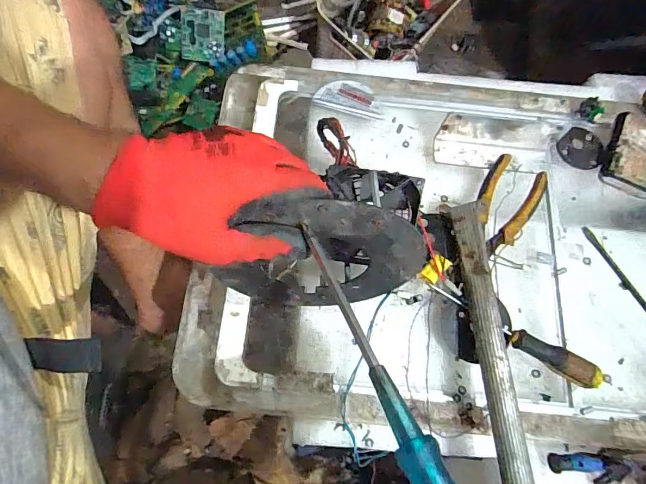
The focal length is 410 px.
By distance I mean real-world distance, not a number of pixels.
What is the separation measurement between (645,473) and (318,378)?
12.59 inches

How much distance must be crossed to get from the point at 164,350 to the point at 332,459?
326 millimetres

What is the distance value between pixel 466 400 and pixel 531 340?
0.09m

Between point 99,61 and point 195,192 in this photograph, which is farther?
point 99,61

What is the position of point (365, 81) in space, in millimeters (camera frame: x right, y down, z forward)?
(52, -200, 509)

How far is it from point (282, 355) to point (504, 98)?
415 millimetres

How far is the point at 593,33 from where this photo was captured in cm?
93.6

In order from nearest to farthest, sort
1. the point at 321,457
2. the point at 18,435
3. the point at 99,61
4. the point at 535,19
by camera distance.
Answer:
the point at 18,435 < the point at 99,61 < the point at 321,457 < the point at 535,19

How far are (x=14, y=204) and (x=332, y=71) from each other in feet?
1.24

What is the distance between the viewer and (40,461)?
0.790 feet

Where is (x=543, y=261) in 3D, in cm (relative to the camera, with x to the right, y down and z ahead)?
(23.9, 2.2, 45.4)

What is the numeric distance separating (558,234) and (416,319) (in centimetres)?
19.9

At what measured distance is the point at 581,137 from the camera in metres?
0.51

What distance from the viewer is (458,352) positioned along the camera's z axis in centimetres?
40.3

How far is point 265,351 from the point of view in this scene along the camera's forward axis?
1.301 feet

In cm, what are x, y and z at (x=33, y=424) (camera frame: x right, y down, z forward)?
(-17.9, 11.3, 24.5)

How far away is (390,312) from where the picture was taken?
0.42 metres

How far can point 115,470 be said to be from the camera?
1.943ft

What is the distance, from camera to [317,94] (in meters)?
0.50

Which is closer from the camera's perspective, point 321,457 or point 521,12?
point 321,457

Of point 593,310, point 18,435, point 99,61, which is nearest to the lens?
point 18,435

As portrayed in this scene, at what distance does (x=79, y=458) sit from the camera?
317 mm

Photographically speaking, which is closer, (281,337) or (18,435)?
(18,435)
